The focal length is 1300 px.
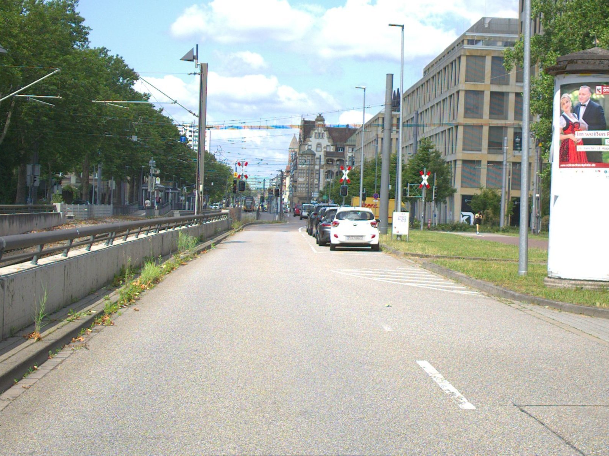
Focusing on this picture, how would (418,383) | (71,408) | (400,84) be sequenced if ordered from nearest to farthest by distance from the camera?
(71,408) → (418,383) → (400,84)

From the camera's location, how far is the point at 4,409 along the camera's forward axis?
32.6 ft

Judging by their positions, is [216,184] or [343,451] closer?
[343,451]

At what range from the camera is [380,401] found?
34.9 feet

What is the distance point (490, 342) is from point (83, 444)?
7.87 metres

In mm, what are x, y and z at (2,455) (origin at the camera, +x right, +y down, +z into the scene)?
(-1899, 1420, 8177)

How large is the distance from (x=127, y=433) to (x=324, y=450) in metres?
1.38

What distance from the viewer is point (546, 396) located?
11040 millimetres

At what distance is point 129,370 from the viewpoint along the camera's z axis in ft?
40.5

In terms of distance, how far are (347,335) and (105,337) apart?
299cm

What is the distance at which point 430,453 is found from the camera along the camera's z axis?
851 cm

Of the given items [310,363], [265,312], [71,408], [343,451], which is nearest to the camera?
[343,451]

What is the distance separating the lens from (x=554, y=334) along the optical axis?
55.0 ft

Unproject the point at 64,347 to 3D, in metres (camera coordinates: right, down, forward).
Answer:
(-2.40, 1.19, 12.98)

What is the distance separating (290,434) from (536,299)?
13.0 meters

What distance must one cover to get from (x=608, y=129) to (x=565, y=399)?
39.3 feet

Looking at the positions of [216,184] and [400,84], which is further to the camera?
[400,84]

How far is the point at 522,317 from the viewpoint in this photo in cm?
1950

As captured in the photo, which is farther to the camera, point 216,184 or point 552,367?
point 216,184

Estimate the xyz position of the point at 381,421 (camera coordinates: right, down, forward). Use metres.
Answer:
(0.57, 1.43, 9.72)

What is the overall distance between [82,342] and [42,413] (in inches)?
173

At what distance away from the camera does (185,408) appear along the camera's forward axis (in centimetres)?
1014

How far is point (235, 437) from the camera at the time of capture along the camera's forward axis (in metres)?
8.94
